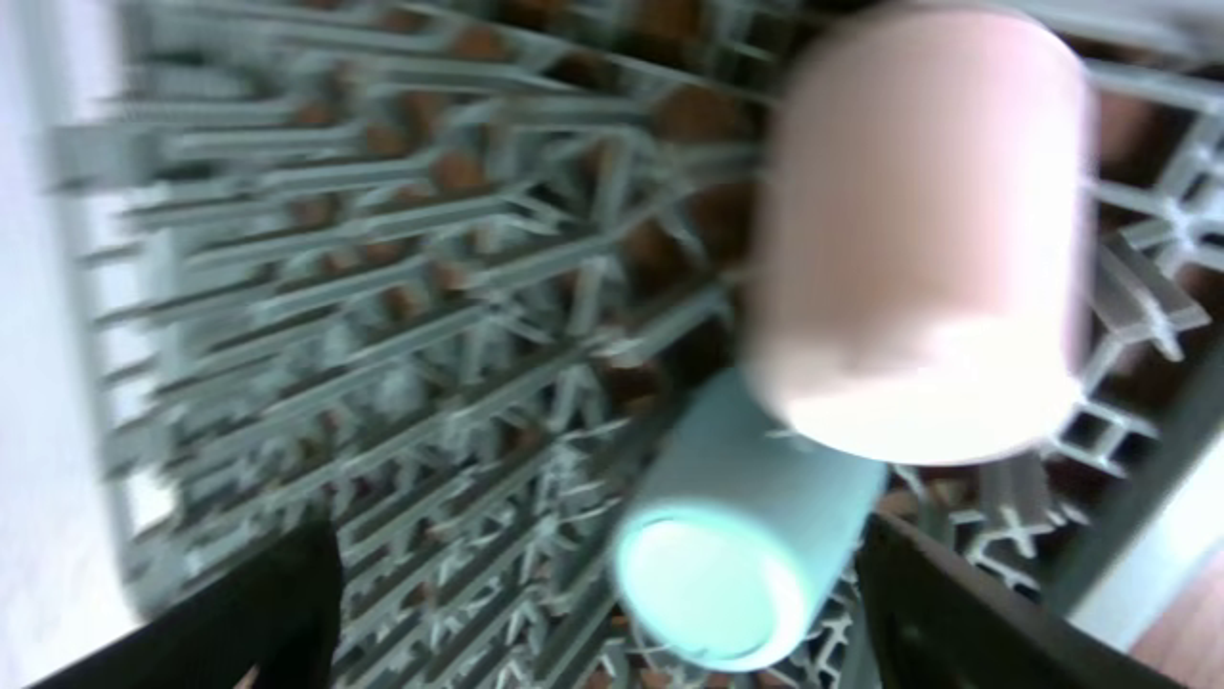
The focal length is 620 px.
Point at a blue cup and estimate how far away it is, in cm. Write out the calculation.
Location: (737, 508)
Edge pixels: (645, 476), (833, 587)
Apparent span = √((833 - 645)² + (587 - 476)²) = 218 px
Actual span ≈ 5.8 cm
Depth = focal length × actual span / apparent span = 620 × 5.8 / 218 = 16.5 cm
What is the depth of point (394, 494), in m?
0.383
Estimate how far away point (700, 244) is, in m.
0.236
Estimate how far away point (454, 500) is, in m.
0.358
